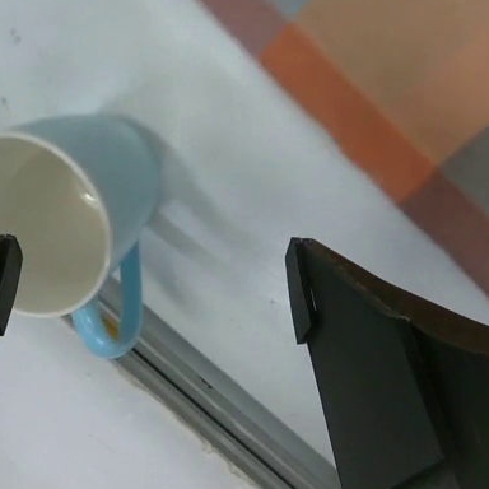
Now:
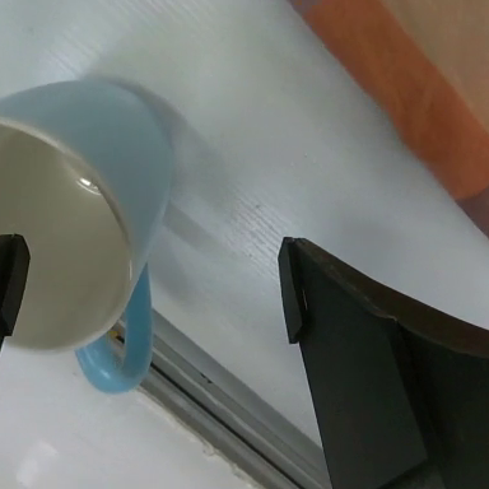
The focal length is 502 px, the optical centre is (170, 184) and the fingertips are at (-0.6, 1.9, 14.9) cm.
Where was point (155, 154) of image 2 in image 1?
[142, 170]
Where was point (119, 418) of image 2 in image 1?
[125, 417]
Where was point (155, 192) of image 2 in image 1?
[139, 196]
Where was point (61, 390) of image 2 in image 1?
[76, 390]
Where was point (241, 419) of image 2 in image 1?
[239, 423]
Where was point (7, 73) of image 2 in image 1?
[31, 115]
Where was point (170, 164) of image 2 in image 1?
[156, 180]
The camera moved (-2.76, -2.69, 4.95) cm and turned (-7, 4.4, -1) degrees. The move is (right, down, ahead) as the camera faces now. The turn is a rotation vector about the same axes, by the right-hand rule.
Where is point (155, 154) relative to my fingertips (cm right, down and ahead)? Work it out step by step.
Match in image 1: (142, 170)
Lens distortion: small
With the camera's turn undone = (142, 170) rotated by (7, -4.4, 1) degrees = (103, 107)
Shift in x = 103 - 155 = -52 px
Pixels from centre = 103 - 170 = -67 px
Depth = (focal length × move right - pixels from centre × move ahead) / shift = (502 × (-2.76) - (-67) × 4.95) / (-52) = (-1385.52 - (-331.65)) / (-52) = -1053.87 / (-52) = 20.3 cm
Right of the camera = (x - centre x) × depth / focal length = (155 - 170) × 20.3 / 502 = -0.6 cm
Down from the camera = (y - centre y) × depth / focal length = (154 - 184) × 20.3 / 502 = -1.2 cm
Offset = (right, down, depth) - fingertips = (-0.6, -1.2, 20.3) - (-0.6, 1.9, 14.9) = (0.0, -3.1, 5.4) cm
Between the fingers? no
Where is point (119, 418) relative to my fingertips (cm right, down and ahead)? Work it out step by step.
Match in image 1: (125, 417)
Lens distortion: small
With the camera's turn undone = (125, 417) rotated by (7, -4.4, 1) degrees = (85, 347)
Shift in y = 347 - 418 = -71 px
Pixels from centre = 347 - 184 = 163 px
Depth = (focal length × move down - pixels from centre × move ahead) / shift = (502 × (-2.69) - 163 × 4.95) / (-71) = (-1350.38 - 806.85) / (-71) = -2157.23 / (-71) = 30.4 cm
Right of the camera ≈ -3.2 cm
Down from the camera ≈ 14.3 cm
Offset = (right, down, depth) - fingertips = (-3.2, 14.3, 30.4) - (-0.6, 1.9, 14.9) = (-2.6, 12.4, 15.5) cm
Between the fingers? no
